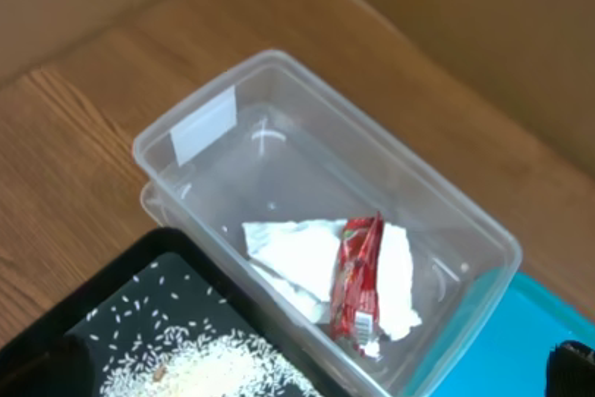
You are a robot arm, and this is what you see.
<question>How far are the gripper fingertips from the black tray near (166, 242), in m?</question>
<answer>0.386</answer>
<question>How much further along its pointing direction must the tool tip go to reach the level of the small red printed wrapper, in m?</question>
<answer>0.268</answer>
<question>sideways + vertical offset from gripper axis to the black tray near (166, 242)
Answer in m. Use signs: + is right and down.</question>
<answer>(-0.148, 0.169)</answer>
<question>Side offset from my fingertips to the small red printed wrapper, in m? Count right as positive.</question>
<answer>0.029</answer>
